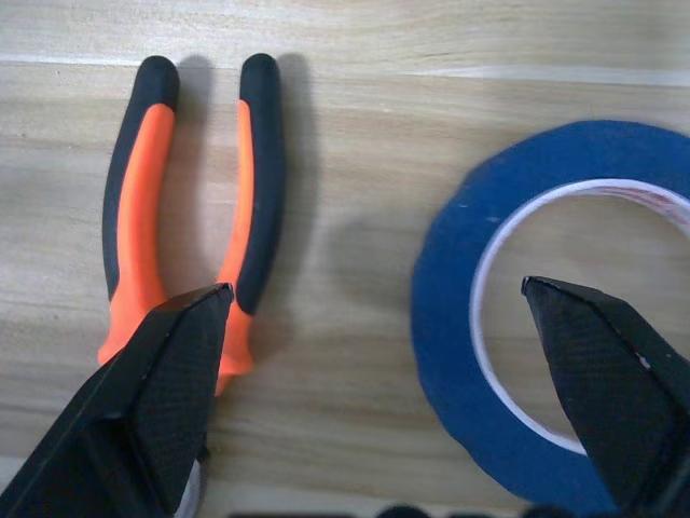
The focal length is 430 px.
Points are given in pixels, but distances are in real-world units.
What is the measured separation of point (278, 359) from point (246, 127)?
0.07 m

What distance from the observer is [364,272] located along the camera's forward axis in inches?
5.41

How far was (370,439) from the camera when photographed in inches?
5.26

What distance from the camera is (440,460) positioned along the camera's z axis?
131mm

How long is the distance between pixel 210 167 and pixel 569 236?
11.9 cm

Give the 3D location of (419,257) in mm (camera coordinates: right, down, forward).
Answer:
(26, 0, 134)

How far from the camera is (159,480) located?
0.07 m

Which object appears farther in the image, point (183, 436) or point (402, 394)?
point (402, 394)

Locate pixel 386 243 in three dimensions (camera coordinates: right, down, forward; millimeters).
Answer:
(15, -5, 138)

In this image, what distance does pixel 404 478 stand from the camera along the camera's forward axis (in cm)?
13.2

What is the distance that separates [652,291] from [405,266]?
0.255ft

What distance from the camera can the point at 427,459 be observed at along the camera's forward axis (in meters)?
0.13

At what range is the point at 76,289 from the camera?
142 mm

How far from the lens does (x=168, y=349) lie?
0.07m

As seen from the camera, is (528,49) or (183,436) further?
(528,49)

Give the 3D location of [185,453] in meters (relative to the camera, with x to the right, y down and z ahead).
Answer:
(-0.027, 0.034, 0.074)

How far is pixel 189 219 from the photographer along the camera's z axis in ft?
0.46

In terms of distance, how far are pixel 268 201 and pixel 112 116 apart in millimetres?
71

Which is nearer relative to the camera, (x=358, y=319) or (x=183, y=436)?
(x=183, y=436)

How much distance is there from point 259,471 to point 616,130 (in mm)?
154

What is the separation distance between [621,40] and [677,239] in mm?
70
